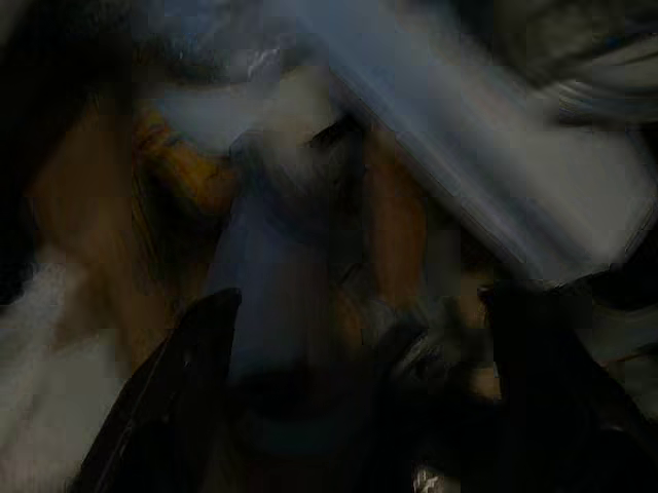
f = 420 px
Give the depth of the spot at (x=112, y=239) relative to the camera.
Roughly 137 millimeters.
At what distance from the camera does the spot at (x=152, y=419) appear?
The depth is 68 millimeters.
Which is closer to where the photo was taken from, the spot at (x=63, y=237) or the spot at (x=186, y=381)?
The spot at (x=186, y=381) is closest.
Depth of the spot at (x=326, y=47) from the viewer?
Somewhere near 106 millimeters.
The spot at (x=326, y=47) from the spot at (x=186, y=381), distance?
Straight line: 83 millimeters.
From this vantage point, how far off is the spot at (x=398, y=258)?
122 millimeters from the camera.
